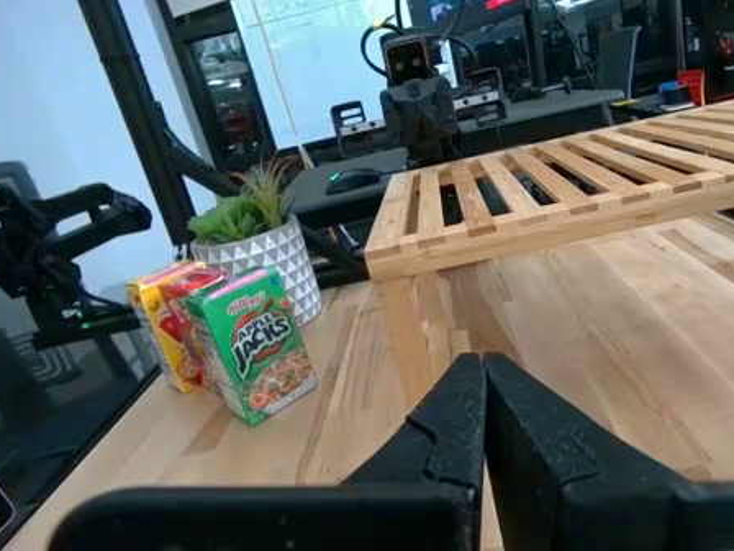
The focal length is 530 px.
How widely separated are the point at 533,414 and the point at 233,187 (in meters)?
0.73

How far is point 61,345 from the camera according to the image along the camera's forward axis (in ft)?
2.85

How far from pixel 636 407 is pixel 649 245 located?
1.113 feet

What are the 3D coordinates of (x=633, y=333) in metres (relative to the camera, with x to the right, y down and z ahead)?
(0.239, 0.052, 0.448)

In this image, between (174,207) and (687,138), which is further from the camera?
(174,207)

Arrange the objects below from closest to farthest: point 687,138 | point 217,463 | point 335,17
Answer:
point 687,138
point 217,463
point 335,17

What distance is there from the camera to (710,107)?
17.29 inches

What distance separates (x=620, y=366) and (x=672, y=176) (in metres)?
0.19

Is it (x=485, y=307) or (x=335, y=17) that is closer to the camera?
(x=485, y=307)

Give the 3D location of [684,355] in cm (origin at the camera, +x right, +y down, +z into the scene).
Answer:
(25.6, 6.4, 39.8)

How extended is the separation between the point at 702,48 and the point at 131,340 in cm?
292.6

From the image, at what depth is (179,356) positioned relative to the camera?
0.57m

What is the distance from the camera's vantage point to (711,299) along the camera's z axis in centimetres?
46.3

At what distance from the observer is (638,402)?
1.181ft

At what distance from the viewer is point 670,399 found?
0.35 metres

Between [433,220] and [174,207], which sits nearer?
[433,220]

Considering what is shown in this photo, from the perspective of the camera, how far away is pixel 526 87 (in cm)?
135.4

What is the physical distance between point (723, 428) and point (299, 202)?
0.97 m

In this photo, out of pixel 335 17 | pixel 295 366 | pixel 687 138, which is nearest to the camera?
pixel 687 138

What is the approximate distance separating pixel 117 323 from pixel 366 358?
19.03 inches

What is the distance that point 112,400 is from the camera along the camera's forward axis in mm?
622

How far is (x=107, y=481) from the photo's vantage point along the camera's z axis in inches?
18.37

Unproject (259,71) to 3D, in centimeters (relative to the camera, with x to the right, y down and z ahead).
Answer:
(-57.0, -111.4, 301.3)
